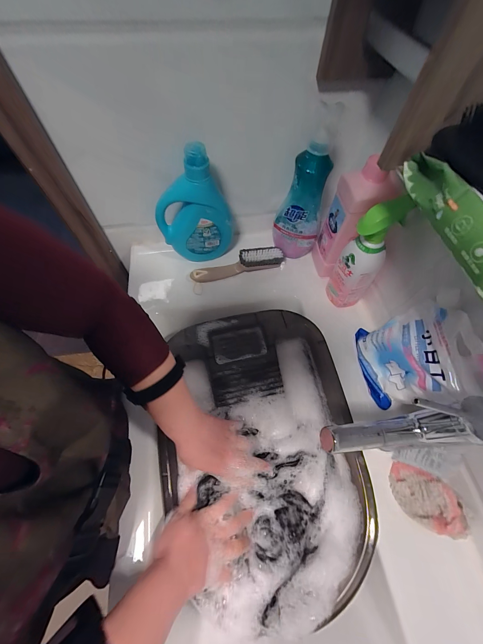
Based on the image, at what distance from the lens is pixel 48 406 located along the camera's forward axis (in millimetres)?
195

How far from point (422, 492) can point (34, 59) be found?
0.83 meters

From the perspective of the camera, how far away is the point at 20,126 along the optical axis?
392 millimetres

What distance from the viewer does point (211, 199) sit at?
1.538ft

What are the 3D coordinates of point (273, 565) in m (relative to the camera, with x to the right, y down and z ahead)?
(0.047, 0.358, 0.377)

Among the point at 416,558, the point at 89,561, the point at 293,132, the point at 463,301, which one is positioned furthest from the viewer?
the point at 293,132

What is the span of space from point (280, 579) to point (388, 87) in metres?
0.78

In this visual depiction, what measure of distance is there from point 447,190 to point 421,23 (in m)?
0.37

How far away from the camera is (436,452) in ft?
1.24

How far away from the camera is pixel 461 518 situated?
0.35 metres

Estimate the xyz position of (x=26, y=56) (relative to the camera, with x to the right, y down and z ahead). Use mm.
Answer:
(-291, -358, 345)

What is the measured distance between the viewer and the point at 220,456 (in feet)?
1.32

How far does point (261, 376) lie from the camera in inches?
19.74

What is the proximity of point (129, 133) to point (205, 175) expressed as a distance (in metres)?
0.13

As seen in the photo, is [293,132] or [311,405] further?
[293,132]

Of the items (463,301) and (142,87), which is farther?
(142,87)

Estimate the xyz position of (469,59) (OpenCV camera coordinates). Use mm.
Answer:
(187, -214, 209)

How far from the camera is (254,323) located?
52.5cm

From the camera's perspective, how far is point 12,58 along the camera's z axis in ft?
1.13

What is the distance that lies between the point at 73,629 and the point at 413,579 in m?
0.48

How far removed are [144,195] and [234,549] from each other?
2.091 ft

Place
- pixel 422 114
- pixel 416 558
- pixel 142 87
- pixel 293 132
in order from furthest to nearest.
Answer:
1. pixel 293 132
2. pixel 142 87
3. pixel 416 558
4. pixel 422 114

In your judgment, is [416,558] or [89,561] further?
[416,558]
